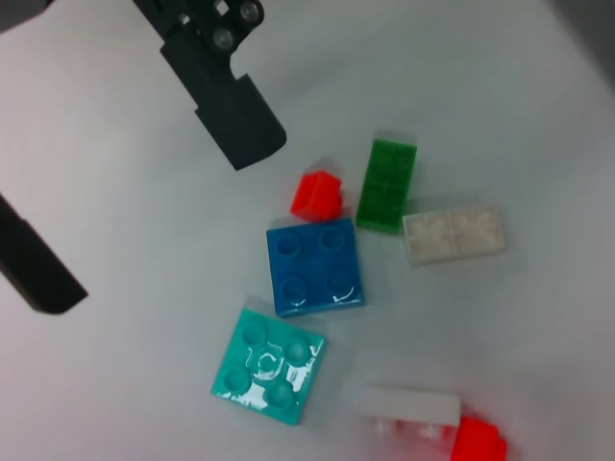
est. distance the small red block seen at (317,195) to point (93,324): 95 millimetres
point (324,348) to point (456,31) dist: 133 millimetres
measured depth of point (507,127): 218 millimetres
